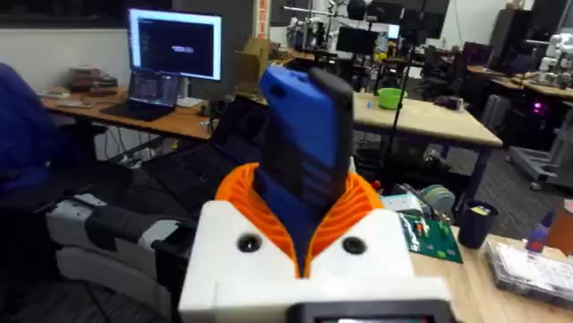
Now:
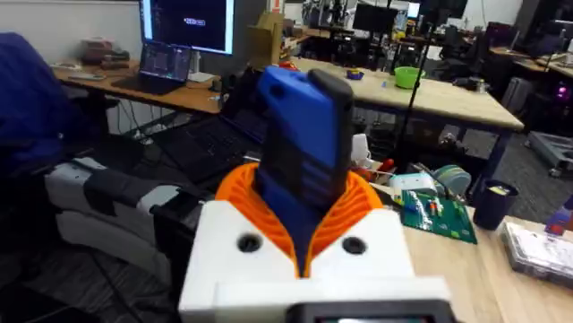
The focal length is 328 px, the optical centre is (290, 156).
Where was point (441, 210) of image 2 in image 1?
[428, 231]
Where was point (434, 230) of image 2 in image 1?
[421, 251]
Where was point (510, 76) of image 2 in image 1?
[488, 94]
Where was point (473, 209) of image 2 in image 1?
[457, 229]
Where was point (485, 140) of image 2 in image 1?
[468, 156]
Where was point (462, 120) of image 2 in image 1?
[444, 138]
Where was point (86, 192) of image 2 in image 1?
[87, 229]
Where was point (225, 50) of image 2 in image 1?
[213, 76]
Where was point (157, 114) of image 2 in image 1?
[145, 139]
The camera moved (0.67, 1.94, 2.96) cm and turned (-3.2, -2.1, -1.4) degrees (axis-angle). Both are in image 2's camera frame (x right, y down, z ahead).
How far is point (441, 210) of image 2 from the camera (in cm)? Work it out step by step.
In image 1: (428, 231)
Lens distortion: small
Corrected for the turn = (428, 231) rotated by (3.2, 2.1, 1.4) degrees = (439, 216)
Disparity in y = 216 - 210 = 6 px, too small to triangulate
Depth ~ 80.4 cm
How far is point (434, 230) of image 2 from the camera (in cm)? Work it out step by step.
In image 1: (421, 251)
Lens distortion: small
Corrected for the turn = (421, 251) rotated by (3.2, 2.1, 1.4) degrees = (431, 236)
Disparity in y = 236 - 230 = 6 px, too small to triangulate
Depth ~ 73.8 cm
